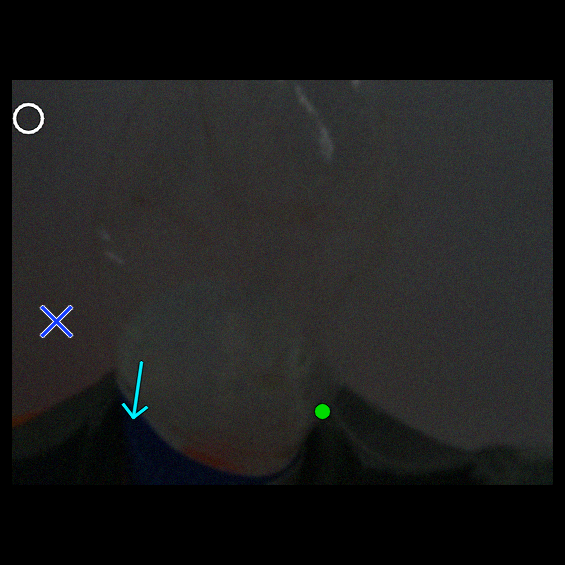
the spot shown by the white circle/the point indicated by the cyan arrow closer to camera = the point indicated by the cyan arrow
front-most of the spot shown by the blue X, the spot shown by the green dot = the spot shown by the green dot
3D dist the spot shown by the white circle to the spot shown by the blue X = 214mm
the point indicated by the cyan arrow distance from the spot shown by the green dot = 41mm
